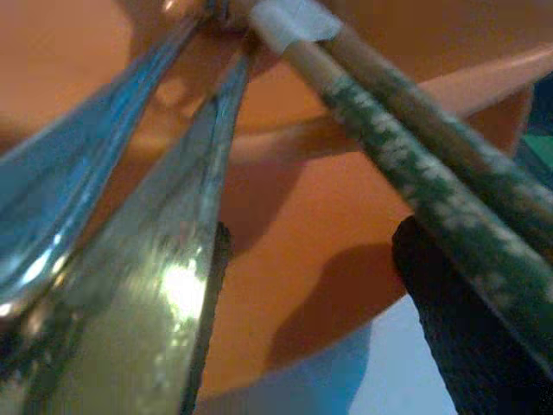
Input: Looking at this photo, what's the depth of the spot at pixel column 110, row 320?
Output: 5.0 cm
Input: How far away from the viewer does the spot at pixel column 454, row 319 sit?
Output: 6.6 cm
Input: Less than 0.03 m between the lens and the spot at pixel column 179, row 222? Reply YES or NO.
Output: NO
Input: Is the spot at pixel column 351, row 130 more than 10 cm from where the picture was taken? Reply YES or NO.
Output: NO
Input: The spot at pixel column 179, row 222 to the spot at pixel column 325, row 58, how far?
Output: 4.0 cm
